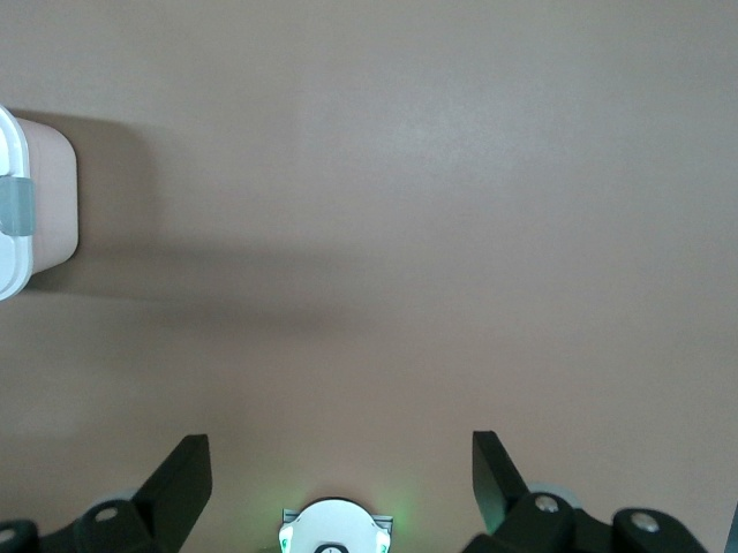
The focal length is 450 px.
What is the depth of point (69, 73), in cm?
60.2
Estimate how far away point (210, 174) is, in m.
0.63
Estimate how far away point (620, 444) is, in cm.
72.9
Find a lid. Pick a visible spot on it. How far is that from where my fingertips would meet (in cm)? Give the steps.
Where the fingertips would meet: pixel (342, 440), depth: about 16.4 cm
Lid: pixel (16, 184), depth: about 48.8 cm
Forward = object depth - fingertip depth = 48.8 - 16.4 = 32.4 cm
Right of the fingertips: about -38.1 cm
Down from the fingertips: about -16.3 cm
Straight-line distance = sqrt(forward^2 + right^2 + down^2) = sqrt(32.4^2 + (-38.1)^2 + (-16.3)^2) = 52.6 cm
